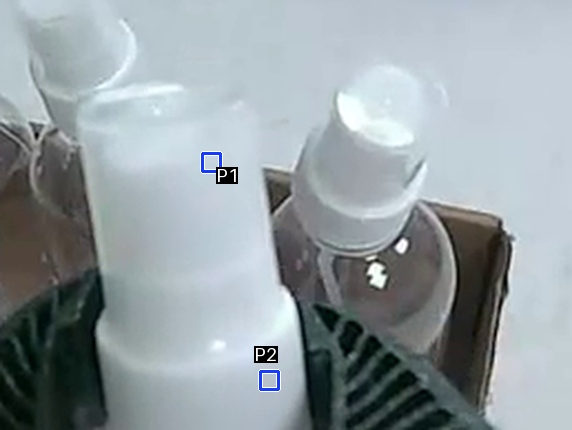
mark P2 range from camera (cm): 12.1
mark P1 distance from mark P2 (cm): 2.7
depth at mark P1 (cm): 11.5
